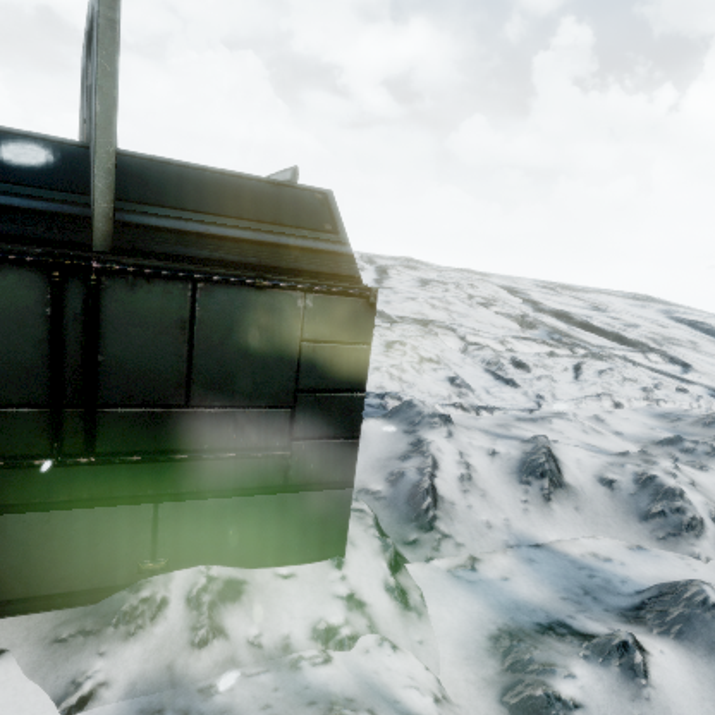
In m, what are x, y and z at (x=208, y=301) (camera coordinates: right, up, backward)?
(-1.15, 0.42, -4.20)

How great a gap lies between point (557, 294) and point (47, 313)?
35.5m

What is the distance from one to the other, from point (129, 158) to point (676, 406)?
1538 centimetres

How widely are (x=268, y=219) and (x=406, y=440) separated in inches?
174

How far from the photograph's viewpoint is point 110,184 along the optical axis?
4.02 meters

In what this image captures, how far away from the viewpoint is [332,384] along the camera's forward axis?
4.83 metres

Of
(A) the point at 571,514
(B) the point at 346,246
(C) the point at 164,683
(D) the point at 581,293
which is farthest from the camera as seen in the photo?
(D) the point at 581,293

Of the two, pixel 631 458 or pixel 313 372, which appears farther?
pixel 631 458

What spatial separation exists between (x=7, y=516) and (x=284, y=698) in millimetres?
2356

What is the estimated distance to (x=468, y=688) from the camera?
4406mm

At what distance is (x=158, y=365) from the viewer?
13.4ft

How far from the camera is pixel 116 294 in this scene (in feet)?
12.7

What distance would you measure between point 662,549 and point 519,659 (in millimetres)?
3739

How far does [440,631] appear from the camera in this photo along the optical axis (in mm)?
4949

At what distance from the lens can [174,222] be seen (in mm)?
4551

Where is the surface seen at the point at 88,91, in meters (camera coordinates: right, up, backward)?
(-2.51, 2.45, -5.16)

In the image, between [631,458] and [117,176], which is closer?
[117,176]

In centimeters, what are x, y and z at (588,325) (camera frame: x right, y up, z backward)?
(1037, 136, -2559)

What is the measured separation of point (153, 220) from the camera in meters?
4.46

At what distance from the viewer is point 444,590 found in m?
5.53

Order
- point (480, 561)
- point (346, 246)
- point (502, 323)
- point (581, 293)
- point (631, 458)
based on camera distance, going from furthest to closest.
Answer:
point (581, 293) → point (502, 323) → point (631, 458) → point (480, 561) → point (346, 246)

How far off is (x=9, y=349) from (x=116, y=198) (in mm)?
1527
